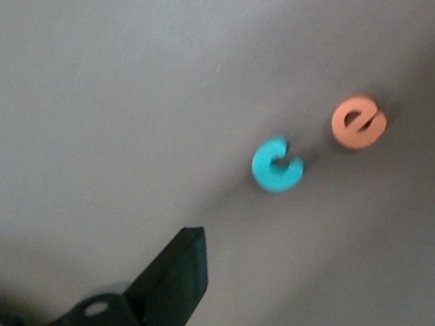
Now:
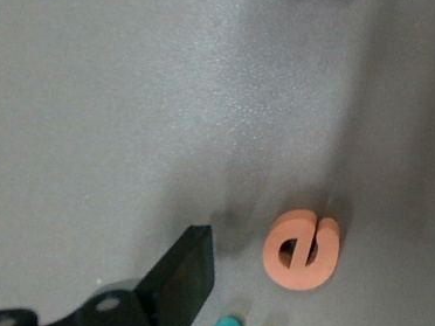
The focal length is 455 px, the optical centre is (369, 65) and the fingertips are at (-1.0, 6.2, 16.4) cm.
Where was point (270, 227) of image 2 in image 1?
[349, 97]
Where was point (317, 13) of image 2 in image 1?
out of view
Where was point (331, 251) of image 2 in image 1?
[377, 132]
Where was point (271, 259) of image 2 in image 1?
[338, 117]
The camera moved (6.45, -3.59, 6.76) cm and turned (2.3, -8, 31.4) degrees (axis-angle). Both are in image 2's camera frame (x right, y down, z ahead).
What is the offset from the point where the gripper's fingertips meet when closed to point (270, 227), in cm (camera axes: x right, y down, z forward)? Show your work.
Match in image 1: (349, 97)
Lens distortion: small
Without the rotation = (349, 97) rotated by (-2.3, 8, -31.4) degrees = (434, 103)
Disparity in x = 434 - 270 = 164 px
Pixels from centre = 434 - 369 = 65 px
Depth = (focal length · move right - pixels from centre · move ahead) / disparity = (455 · 6.45 - 65 · 6.76) / 164 = (2934.75 - 439.4) / 164 = 2495.35 / 164 = 15.2 cm
Right of the camera = (x - centre x) · depth / focal length = (270 - 369) · 15.2 / 455 = -3.3 cm
Down from the camera = (y - centre y) · depth / focal length = (227 - 65) · 15.2 / 455 = 5.4 cm
Offset = (right, down, depth) - fingertips = (-3.3, 5.4, 15.2) - (-1.0, 6.2, 16.4) = (-2.3, -0.8, -1.2) cm
Between the fingers? maybe
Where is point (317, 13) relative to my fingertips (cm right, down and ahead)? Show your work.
Match in image 1: out of view, so can't triangulate
Depth by eye ≈ 15.1 cm
Right of the camera = (x - centre x) · depth / focal length = (317 - 369) · 15.1 / 455 = -1.7 cm
Down from the camera = (y - centre y) · depth / focal length = (13 - 65) · 15.1 / 455 = -1.7 cm
Offset = (right, down, depth) - fingertips = (-1.7, -1.7, 15.1) - (-1.0, 6.2, 16.4) = (-0.7, -7.9, -1.3) cm
Between the fingers? no
